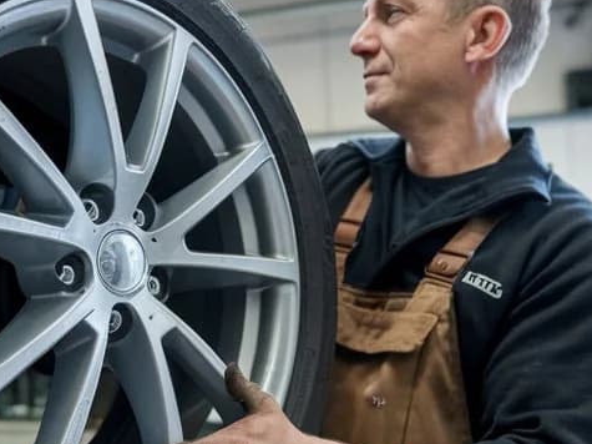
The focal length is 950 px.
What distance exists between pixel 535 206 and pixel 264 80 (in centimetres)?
48

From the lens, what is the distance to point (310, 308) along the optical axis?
1200mm

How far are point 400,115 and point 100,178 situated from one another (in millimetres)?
695

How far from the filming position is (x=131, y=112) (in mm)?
1236

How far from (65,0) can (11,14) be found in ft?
0.23

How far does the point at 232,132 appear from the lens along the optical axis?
1170mm

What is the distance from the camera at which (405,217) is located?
5.03 ft

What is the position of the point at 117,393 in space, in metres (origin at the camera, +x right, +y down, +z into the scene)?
(-0.25, 0.24, 1.33)

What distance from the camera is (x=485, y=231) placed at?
1.42 m

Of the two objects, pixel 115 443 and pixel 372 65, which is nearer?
pixel 115 443

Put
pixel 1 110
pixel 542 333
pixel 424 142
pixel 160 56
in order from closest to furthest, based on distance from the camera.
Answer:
pixel 1 110 < pixel 160 56 < pixel 542 333 < pixel 424 142

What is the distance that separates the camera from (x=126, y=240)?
98cm

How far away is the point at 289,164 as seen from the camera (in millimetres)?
1215

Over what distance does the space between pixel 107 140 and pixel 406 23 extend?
2.34 ft

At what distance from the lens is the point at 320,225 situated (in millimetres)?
1248

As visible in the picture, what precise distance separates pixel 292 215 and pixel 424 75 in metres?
0.43

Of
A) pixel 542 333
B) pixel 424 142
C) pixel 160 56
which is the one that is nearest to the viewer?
pixel 160 56

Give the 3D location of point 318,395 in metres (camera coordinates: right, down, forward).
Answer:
(0.03, 0.22, 1.21)

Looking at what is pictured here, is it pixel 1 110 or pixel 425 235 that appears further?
pixel 425 235

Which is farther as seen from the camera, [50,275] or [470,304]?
[470,304]

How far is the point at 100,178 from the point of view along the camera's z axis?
3.23 ft

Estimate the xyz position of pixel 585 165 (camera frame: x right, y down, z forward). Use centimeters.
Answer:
(264, -52, 926)

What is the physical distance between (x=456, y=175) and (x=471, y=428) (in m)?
0.40
